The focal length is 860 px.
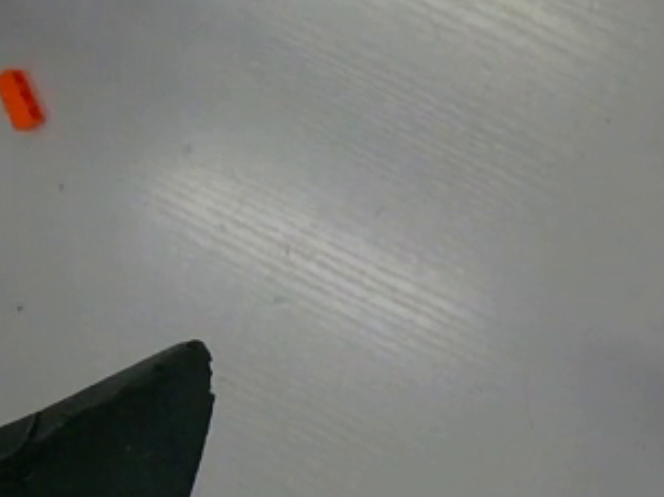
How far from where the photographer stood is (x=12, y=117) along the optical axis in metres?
0.383

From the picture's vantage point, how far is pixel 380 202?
0.323 meters

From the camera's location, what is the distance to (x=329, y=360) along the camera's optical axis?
0.342m

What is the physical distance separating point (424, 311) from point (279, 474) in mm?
95

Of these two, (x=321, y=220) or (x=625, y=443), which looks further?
(x=321, y=220)

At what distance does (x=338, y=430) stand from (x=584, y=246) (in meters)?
0.123

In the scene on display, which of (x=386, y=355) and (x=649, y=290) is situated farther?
(x=386, y=355)

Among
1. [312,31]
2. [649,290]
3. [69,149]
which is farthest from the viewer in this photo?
[69,149]

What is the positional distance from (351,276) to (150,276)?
9.0 centimetres

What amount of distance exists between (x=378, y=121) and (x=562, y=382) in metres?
0.117

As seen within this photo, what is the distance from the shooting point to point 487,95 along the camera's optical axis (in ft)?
0.987

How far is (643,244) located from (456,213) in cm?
6.8

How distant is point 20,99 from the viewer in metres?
0.380

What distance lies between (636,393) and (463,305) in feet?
0.230

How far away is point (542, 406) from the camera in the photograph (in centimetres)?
30.7

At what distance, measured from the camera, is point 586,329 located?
0.296 m

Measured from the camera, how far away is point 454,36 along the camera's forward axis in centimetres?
30.3

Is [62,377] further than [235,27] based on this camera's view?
Yes

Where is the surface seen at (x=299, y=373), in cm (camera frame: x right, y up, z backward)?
(-1.2, -4.9, -34.8)

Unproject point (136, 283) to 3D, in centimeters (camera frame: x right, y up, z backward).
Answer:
(-7.9, -1.5, -37.5)

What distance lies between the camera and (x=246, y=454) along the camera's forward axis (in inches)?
14.32

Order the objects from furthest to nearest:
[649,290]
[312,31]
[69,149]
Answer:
[69,149]
[312,31]
[649,290]

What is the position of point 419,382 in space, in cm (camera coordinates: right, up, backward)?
(3.4, -5.1, -32.6)
